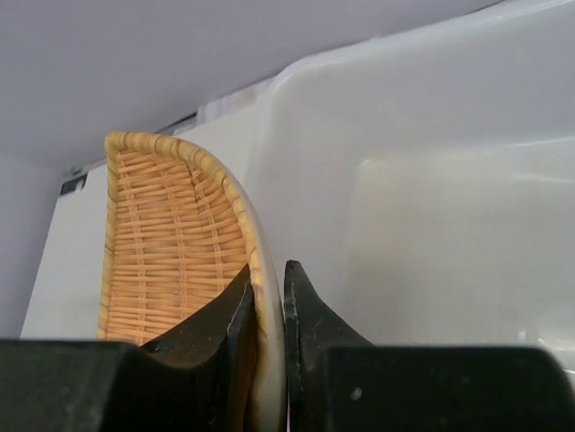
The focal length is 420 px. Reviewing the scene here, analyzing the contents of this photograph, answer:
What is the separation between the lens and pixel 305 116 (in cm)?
35.7

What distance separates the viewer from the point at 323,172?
0.402 m

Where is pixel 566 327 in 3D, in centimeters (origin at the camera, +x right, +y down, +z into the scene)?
(19.3, 7.7, 28.3)

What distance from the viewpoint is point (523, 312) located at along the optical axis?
0.303 m

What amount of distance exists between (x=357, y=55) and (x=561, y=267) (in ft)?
0.704

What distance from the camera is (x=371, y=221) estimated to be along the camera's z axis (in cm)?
41.1

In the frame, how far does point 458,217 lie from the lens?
356 millimetres

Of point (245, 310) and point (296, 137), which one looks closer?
point (245, 310)

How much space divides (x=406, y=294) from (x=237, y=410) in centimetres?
30.3

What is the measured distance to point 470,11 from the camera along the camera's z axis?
0.451 meters

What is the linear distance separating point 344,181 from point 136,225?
0.229 meters

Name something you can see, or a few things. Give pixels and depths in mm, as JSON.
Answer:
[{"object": "woven plate", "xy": [164, 234], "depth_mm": 249}, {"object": "bin", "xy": [464, 175], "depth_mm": 364}]

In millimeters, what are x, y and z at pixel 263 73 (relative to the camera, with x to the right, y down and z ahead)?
(-33, -202, 600)

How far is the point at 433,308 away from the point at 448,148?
5.50 inches

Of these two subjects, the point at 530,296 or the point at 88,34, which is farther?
the point at 88,34

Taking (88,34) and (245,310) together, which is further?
(88,34)

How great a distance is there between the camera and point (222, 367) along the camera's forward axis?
68 millimetres

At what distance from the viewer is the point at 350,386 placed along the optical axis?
0.034 m
